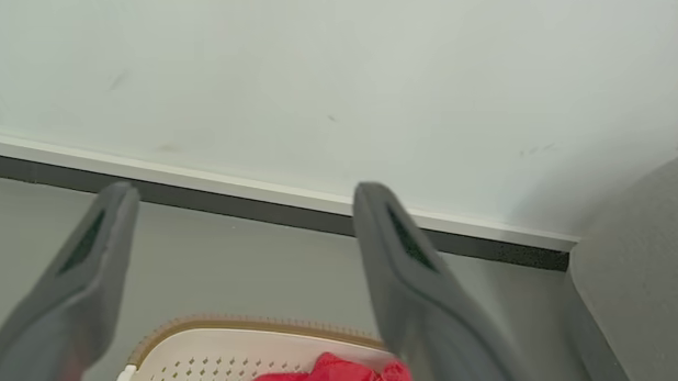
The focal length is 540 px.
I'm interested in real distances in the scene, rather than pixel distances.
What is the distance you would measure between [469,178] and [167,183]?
43.5cm

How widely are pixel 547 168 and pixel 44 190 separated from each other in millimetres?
723

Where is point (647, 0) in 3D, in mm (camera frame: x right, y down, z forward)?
(355, -223, 680)

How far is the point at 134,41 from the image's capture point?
609 mm

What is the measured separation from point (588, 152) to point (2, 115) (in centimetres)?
80.9

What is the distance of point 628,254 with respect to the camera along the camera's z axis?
691 mm

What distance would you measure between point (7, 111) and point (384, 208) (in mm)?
710

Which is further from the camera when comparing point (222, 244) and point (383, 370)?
point (222, 244)

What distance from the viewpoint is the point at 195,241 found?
29.25 inches

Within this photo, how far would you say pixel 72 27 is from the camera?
23.10 inches

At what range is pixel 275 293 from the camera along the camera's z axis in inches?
28.47

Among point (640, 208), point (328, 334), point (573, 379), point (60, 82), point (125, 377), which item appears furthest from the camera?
point (573, 379)

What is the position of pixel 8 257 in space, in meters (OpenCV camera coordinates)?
(-0.409, 0.086, 0.608)

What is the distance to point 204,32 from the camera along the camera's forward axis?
618mm

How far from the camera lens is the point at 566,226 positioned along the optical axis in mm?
914

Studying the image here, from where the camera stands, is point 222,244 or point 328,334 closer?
point 328,334

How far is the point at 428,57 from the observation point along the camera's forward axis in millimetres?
687

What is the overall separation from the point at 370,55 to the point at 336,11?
0.243ft

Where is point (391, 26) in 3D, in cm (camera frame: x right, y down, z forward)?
(6.1, -19.5, 65.2)

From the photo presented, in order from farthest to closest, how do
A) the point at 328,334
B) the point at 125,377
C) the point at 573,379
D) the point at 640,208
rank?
the point at 573,379 > the point at 640,208 > the point at 328,334 > the point at 125,377

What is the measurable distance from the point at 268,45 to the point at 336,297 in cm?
35.0

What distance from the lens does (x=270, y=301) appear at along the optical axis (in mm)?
708

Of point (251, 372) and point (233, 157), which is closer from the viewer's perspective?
point (251, 372)
